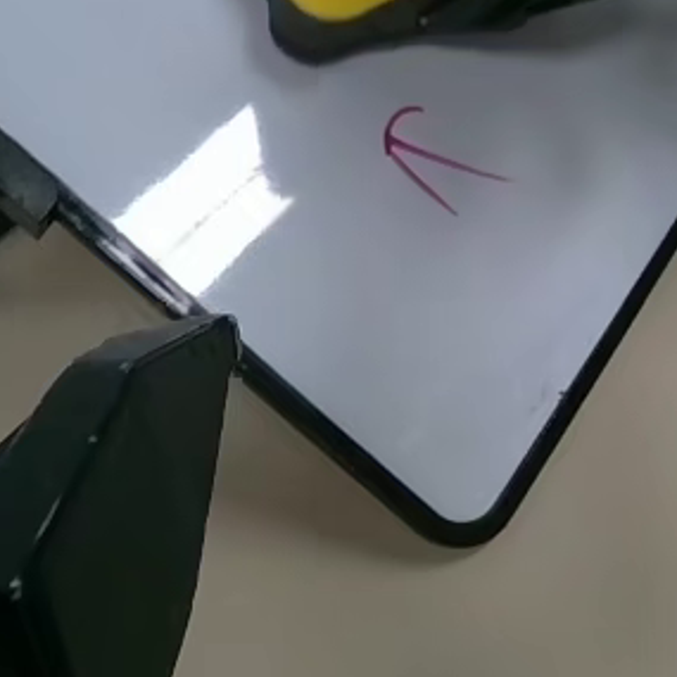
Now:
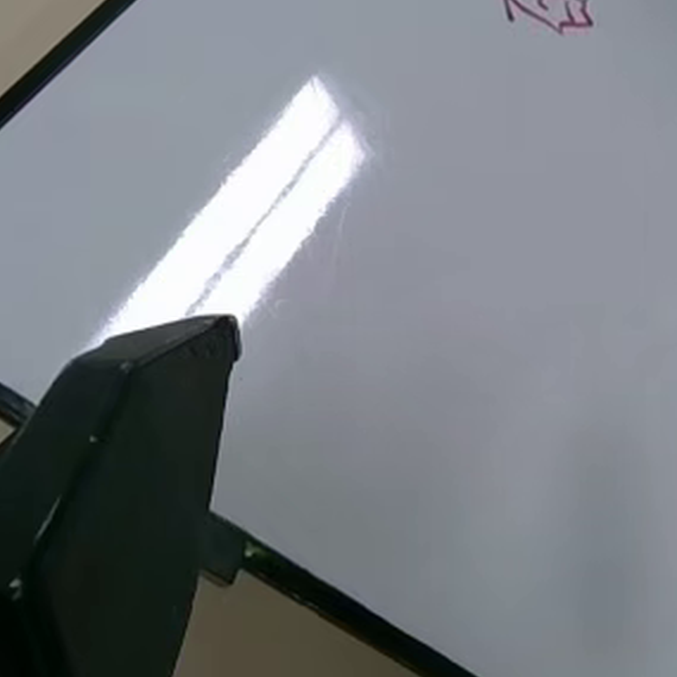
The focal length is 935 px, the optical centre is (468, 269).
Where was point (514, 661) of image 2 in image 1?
[320, 366]
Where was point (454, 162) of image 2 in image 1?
out of view
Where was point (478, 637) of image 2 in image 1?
[287, 335]
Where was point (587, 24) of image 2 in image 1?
out of view
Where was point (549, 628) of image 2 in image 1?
[365, 347]
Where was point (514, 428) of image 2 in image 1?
[370, 161]
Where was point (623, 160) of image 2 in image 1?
out of view
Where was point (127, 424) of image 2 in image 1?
on the gripper
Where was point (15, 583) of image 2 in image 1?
on the gripper
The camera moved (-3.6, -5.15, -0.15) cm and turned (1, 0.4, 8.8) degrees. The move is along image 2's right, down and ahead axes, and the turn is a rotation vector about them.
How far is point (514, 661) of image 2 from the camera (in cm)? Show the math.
Same point in image 1: (320, 366)
Lens distortion: small
Corrected for the turn = (320, 366) rotated by (-1, -0.4, -8.8) degrees = (331, 405)
Disparity in y = 405 − 661 = -256 px
Pixels from centre = 405 − 269 = 136 px
Depth = (focal length × move down − pixels from centre × move ahead) ÷ disparity = (935 × (-5.15) − 136 × (-0.15)) ÷ (-256) = (-4815.25 − (-20.4)) ÷ (-256) = -4794.85 ÷ (-256) = 18.7 cm
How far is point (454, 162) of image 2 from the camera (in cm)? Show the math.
Same point in image 1: out of view, so can't triangulate
Estimated depth ≈ 22.8 cm
